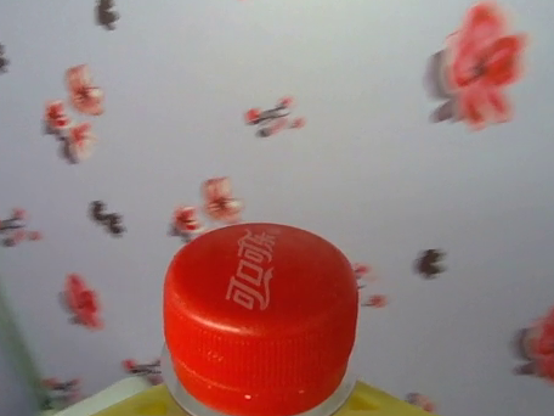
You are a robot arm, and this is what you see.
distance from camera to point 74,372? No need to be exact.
90 centimetres.
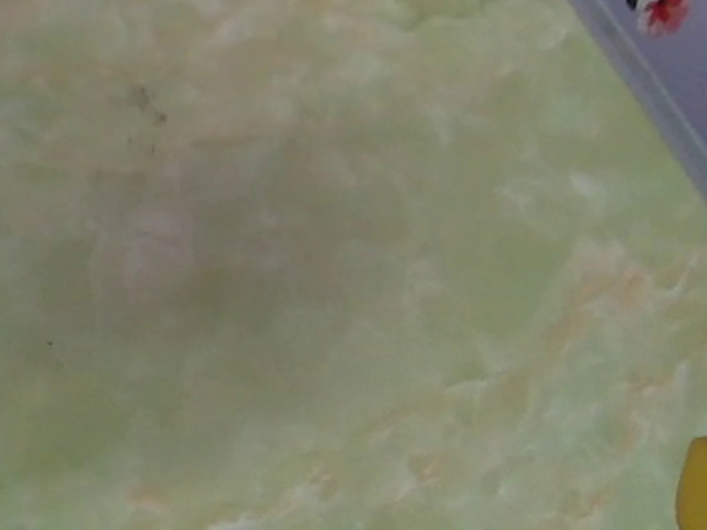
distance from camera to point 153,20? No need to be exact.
27 centimetres.
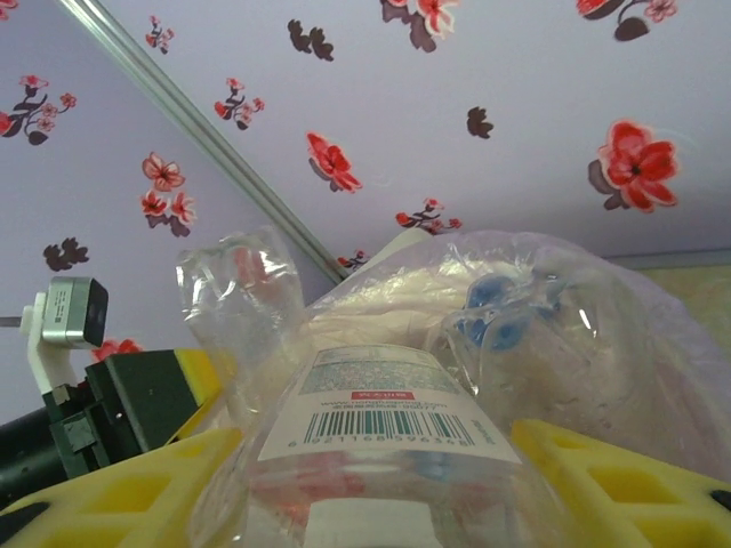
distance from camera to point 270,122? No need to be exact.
71 centimetres.
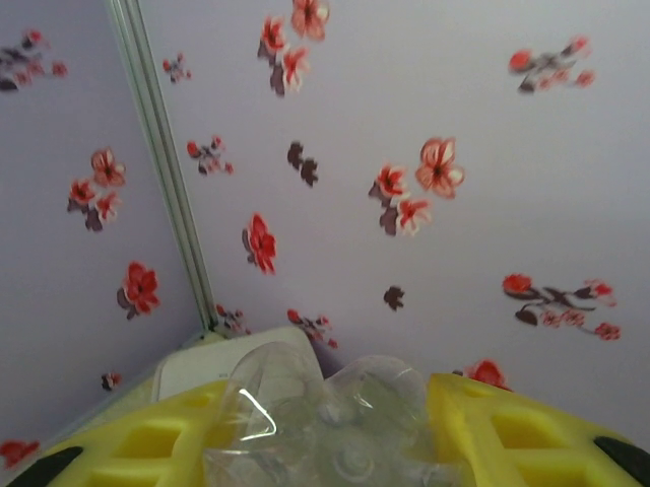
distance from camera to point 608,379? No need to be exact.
43 centimetres.
